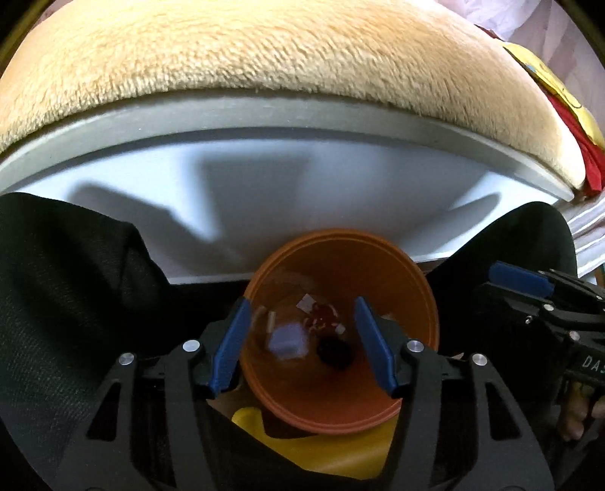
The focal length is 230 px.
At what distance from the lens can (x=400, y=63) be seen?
65 mm

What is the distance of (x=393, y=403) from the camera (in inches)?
8.38

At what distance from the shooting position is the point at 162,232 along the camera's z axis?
211 mm

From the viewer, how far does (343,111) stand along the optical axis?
3.67 inches

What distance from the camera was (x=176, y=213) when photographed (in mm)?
185

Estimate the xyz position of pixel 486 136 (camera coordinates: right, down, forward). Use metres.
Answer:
(0.121, -0.073, 0.106)

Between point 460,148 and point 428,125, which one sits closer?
point 428,125

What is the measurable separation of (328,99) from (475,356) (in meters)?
0.118

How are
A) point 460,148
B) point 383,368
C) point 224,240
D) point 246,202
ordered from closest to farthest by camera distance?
1. point 383,368
2. point 460,148
3. point 246,202
4. point 224,240

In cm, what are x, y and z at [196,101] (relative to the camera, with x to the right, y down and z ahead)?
(-4.2, -5.7, 7.2)

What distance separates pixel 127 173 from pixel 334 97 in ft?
0.467

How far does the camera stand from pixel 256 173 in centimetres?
15.7

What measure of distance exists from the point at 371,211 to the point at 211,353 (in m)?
0.209

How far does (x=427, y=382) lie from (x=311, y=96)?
4.41 inches

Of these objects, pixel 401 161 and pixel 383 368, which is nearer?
pixel 383 368

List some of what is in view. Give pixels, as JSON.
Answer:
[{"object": "small cap", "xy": [289, 340]}]

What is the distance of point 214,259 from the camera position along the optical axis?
1.010 ft

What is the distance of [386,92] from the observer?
7.9cm
